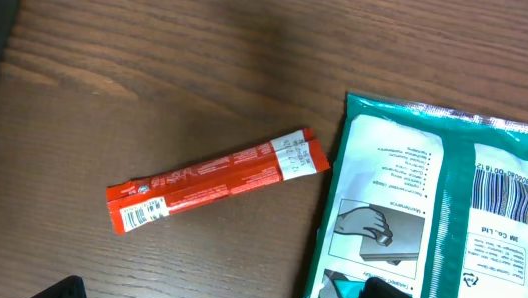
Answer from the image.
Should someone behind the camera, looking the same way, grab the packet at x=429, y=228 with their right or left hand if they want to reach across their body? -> left
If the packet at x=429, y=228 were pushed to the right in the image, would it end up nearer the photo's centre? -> no
